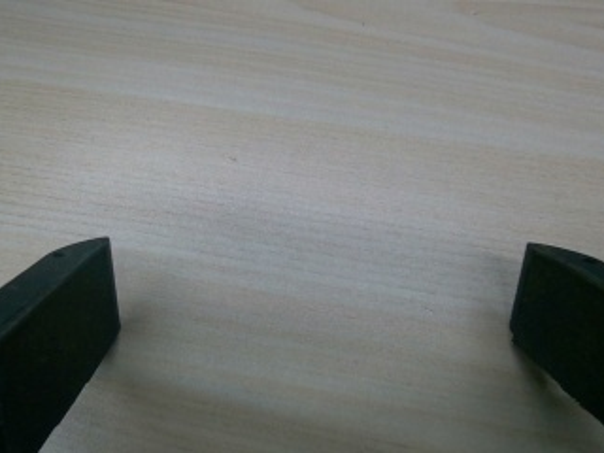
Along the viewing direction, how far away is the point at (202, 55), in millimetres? In this image, the depth of the point at (202, 55) is roughly 167 millimetres.
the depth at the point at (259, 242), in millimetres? The range from the camera to the point at (259, 242) is 129 millimetres.
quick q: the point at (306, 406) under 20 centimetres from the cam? Yes
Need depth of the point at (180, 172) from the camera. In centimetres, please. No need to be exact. Along the camera's viewing axis, the point at (180, 172) is 14 centimetres out.
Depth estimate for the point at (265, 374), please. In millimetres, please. In camera coordinates, the point at (265, 374) has a depth of 111 millimetres.
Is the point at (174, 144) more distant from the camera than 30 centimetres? No
